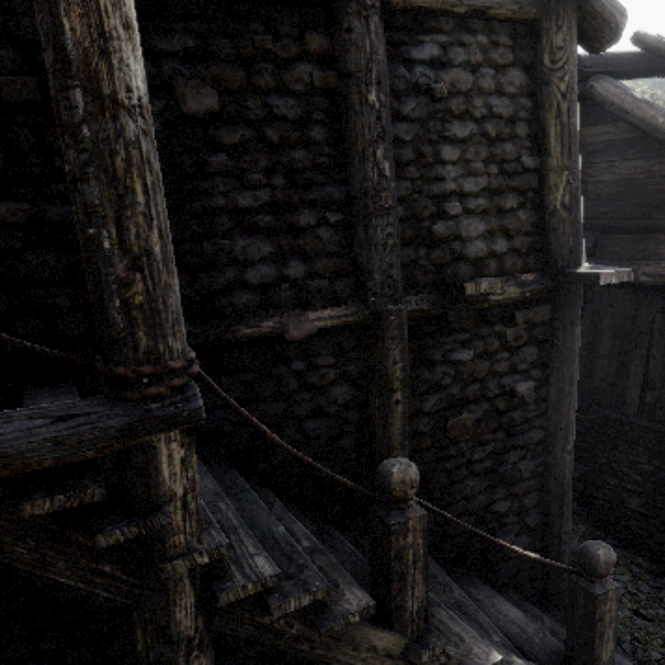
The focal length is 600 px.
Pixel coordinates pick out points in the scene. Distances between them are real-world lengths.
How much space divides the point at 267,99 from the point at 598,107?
7.01 m

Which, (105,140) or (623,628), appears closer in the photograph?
(105,140)

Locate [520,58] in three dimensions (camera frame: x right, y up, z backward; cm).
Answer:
(195, 283, -644)

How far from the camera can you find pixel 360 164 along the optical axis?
5.60 meters

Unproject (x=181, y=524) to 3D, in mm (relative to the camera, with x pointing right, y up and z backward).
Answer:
(-790, -1007, -3034)

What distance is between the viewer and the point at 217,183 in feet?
17.0

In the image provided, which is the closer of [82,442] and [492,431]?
[82,442]

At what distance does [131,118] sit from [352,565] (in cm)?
372

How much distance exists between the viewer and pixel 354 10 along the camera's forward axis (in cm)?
536

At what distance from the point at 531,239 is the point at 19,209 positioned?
5.13 meters

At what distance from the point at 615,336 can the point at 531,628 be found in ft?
18.9

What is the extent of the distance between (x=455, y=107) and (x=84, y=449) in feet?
16.3

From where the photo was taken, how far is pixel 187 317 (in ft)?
16.9

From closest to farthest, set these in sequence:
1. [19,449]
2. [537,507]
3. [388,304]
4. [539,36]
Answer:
[19,449], [388,304], [539,36], [537,507]

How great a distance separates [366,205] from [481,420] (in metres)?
2.81

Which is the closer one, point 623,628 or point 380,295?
point 380,295

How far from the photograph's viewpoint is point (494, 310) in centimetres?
666

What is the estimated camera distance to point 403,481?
3.74 metres

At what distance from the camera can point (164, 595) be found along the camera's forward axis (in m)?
3.04

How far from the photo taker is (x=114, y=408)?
2.84m

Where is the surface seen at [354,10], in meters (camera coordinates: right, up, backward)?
(0.19, 2.78, -5.36)

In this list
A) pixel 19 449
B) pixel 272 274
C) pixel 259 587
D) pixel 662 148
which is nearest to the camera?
pixel 19 449

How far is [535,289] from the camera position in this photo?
677cm
